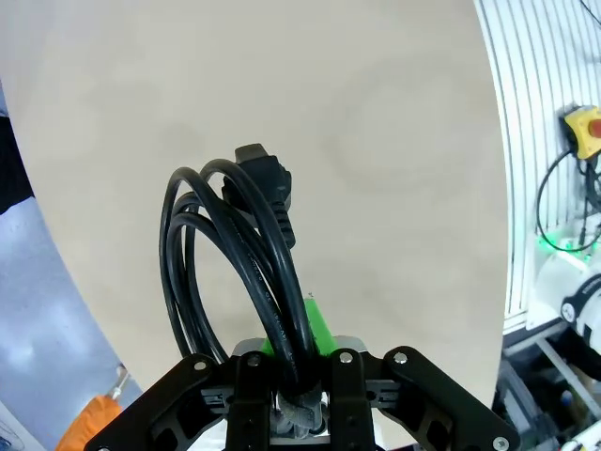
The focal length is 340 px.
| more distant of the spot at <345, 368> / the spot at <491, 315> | The spot at <491, 315>. |
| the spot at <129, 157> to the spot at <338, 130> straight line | 24 cm. |
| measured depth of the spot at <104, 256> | 40 cm. |
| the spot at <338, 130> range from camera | 35 cm. |
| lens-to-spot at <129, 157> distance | 35 cm. |
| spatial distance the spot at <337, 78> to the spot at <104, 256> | 36 cm. |
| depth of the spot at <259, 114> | 34 cm. |
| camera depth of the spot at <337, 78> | 33 cm. |
